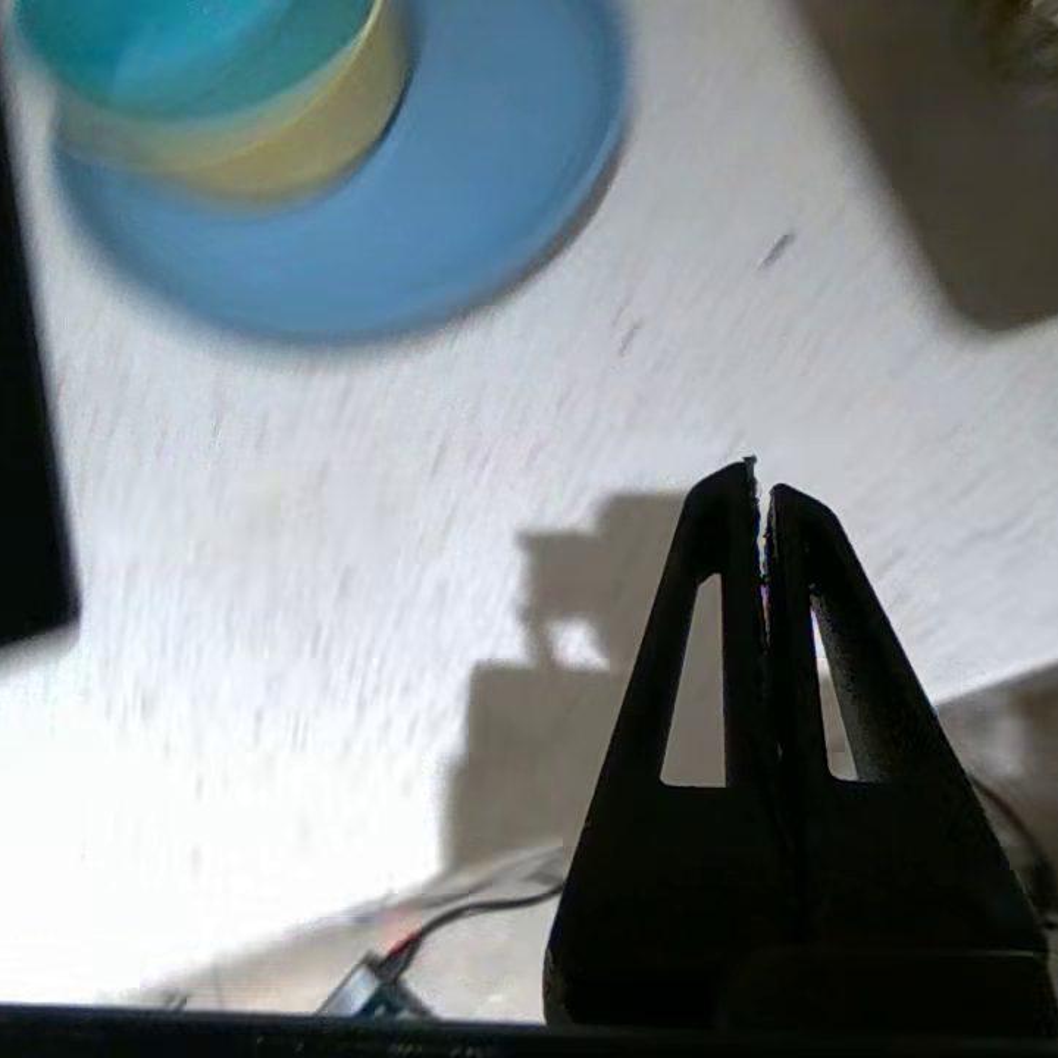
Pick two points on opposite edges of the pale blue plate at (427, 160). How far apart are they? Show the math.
Real size ≈ 18.2 cm
Endpoints: (143, 282), (626, 75)
Size in pixels = √((626 - 143)² + (282 - 75)²) = 525 px
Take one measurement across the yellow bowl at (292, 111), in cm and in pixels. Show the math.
Real size ≈ 10.1 cm
Endpoints: (122, 165), (408, 76)
Size in pixels = √((408 - 122)² + (165 - 76)²) = 300 px
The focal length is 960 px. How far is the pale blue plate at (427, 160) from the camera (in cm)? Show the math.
Distance = focal length · real size / size in pixels = 960 · 18.2 / 525 = 33.3 cm
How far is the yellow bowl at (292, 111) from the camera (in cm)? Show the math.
Distance = focal length · real size / size in pixels = 960 · 10.1 / 300 = 32.3 cm
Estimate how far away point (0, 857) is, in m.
0.281
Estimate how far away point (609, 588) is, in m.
0.295
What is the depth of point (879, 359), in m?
0.315
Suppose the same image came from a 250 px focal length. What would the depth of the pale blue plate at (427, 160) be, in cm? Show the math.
Distance = focal length · real size / size in pixels = 250 · 18.2 / 525 = 8.7 cm
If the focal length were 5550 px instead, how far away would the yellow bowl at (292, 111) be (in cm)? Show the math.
Distance = focal length · real size / size in pixels = 5550 · 10.1 / 300 = 186.8 cm
